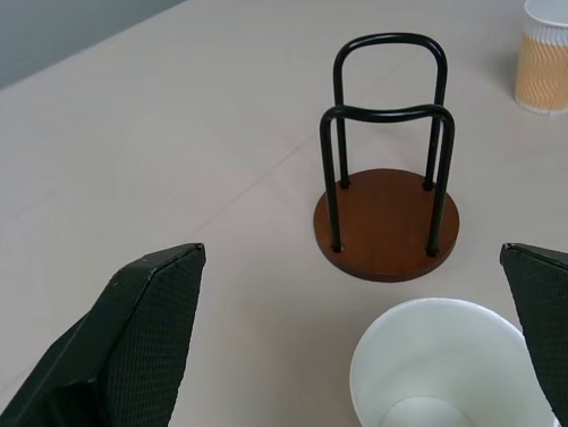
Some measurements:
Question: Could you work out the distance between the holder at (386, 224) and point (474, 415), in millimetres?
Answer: 136 mm

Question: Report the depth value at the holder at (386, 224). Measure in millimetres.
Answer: 315 mm

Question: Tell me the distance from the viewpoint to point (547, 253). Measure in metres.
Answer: 0.089 m

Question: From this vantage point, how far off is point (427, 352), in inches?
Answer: 8.2 in

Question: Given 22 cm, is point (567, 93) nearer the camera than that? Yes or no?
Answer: no

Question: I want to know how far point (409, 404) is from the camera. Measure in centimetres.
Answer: 23.6 cm

